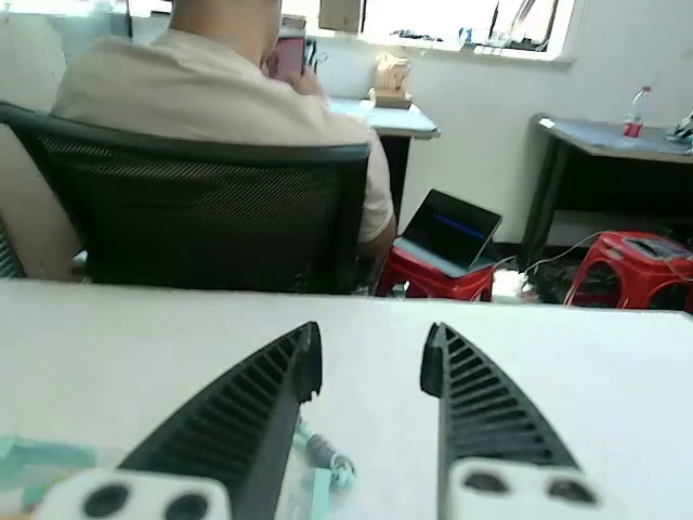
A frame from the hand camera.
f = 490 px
Looking at point x=136, y=424 and point x=561, y=217, the camera sits closer to point x=136, y=424.
Comparing how far point x=339, y=251 and point x=652, y=178 are from the camera, the farther is point x=652, y=178.
The Euclidean distance from point x=63, y=343 to point x=652, y=178 measures 247 centimeters.
The depth of point x=507, y=107 is 229 centimeters.
Relative to the camera, point x=630, y=257 sits at a depth of 177 centimeters.
